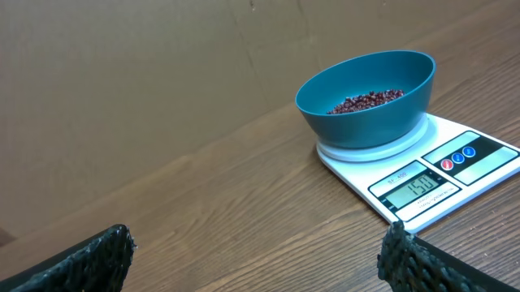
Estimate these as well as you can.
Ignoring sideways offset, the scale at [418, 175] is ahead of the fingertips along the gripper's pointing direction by 16.4 cm.
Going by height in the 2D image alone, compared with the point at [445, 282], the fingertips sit higher.
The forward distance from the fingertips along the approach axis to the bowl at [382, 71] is 31.7 cm.
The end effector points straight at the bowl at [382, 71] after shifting 17.4 cm right and 0.3 cm up.
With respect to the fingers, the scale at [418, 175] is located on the right.
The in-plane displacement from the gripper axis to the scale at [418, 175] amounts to 16.5 cm right and 7.6 cm down.
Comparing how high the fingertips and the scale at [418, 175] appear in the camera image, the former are lower.
